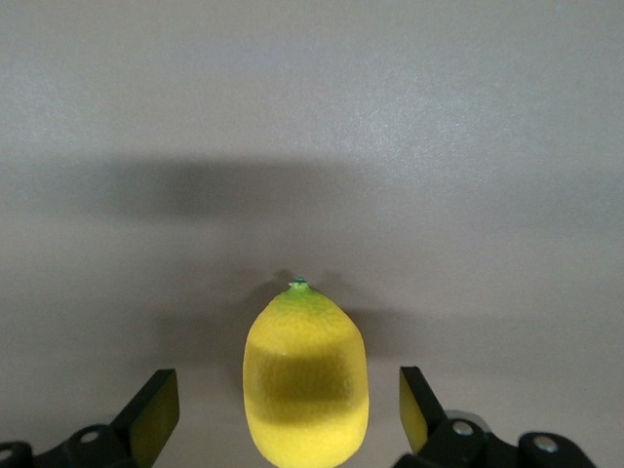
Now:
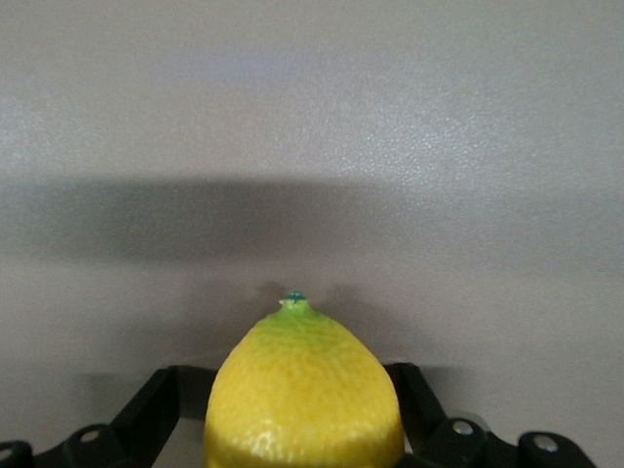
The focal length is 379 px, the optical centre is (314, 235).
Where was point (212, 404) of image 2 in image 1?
[249, 349]
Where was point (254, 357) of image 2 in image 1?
[276, 320]
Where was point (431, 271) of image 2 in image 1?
[394, 264]
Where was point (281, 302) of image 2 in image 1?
[290, 284]
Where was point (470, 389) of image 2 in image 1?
[421, 343]
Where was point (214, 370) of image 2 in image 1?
[245, 330]
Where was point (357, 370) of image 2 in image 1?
[340, 328]
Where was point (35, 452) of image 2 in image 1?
on the gripper
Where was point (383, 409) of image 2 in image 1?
[356, 351]
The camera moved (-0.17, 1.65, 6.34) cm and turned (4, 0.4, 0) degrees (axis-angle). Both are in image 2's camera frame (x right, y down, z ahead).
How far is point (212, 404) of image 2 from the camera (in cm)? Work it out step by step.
In image 1: (249, 349)
Lens distortion: small
Without the rotation = (249, 349) rotated by (-4, -0.4, 0) degrees = (245, 379)
Parallax in x = 245 - 212 = 33 px
Pixels from centre = 245 - 314 = -69 px
Depth = (focal length × move right - pixels from centre × move ahead) / parallax = (379 × (-0.17) - (-69) × 6.34) / 33 = (-64.43 - (-437.46)) / 33 = 373.03 / 33 = 11.3 cm
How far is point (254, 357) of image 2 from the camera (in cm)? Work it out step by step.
In image 1: (276, 320)
Lens distortion: small
Without the rotation = (276, 320) rotated by (-4, -0.4, 0) degrees = (273, 348)
Parallax in x = 273 - 254 = 19 px
Pixels from centre = 273 - 314 = -41 px
Depth = (focal length × move right - pixels from centre × move ahead) / parallax = (379 × (-0.17) - (-41) × 6.34) / 19 = (-64.43 - (-259.94)) / 19 = 195.51 / 19 = 10.3 cm
